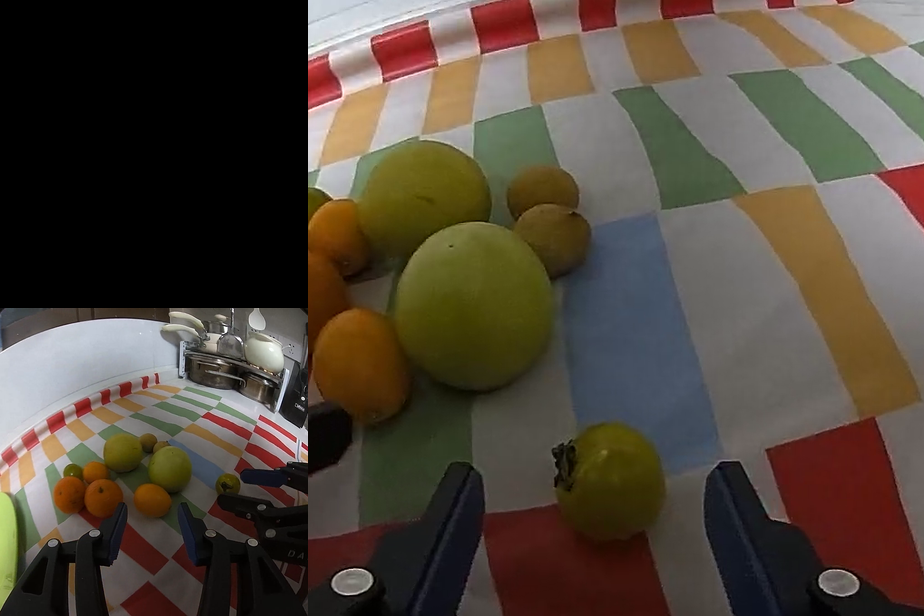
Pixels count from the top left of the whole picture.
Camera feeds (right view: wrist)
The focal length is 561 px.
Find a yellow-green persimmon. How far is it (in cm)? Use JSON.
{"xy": [611, 479], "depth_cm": 12.3}
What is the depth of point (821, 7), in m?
0.36
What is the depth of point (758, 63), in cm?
30.1
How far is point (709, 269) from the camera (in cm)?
19.4
